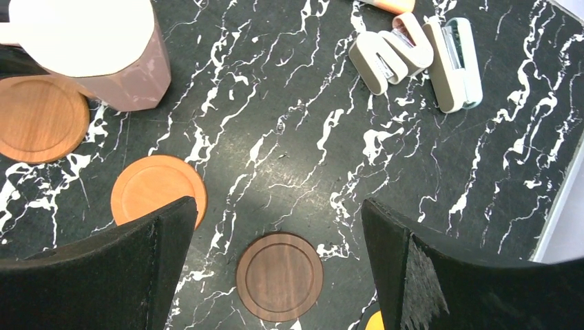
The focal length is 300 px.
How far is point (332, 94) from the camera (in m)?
0.333
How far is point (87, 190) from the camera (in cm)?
28.9
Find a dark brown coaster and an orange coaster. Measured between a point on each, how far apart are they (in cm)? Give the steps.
Dark brown coaster: pixel (278, 278), depth ≈ 30.3 cm
Orange coaster: pixel (159, 179), depth ≈ 29.3 cm
Difference across the image ≈ 15.5 cm
Depth difference = 30.3 − 29.3 = 1.0 cm
Total distance = √(difference across the image² + depth difference²) = √(15.5² + 1.0²) = 15.5 cm
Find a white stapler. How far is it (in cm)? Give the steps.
Location: (453, 70)
Edge pixels: (445, 24), (460, 107)
Size in the image = √((460 − 445)² + (107 − 24)²) = 84 px
Physical size ≈ 9.8 cm
Distance = focal length × physical size ÷ size in the image = 300 × 9.8 ÷ 84 = 35.0 cm
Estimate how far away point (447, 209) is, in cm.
34.2
